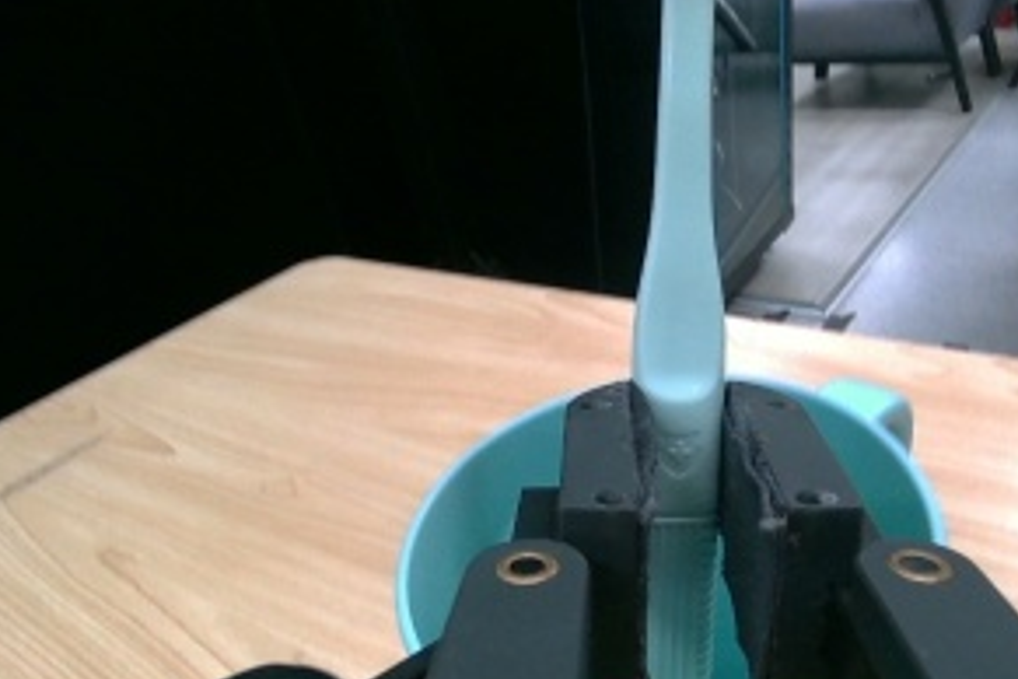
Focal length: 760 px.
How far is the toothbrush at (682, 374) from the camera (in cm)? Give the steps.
True size ≈ 1.0 cm
Edges: (634, 374), (721, 374)
Apparent size = 721 - 634 = 87 px
Depth = focal length · true size / apparent size = 760 · 1.0 / 87 = 8.7 cm
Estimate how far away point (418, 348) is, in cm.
40.1
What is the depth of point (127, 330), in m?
0.95
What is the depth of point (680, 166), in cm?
8.5
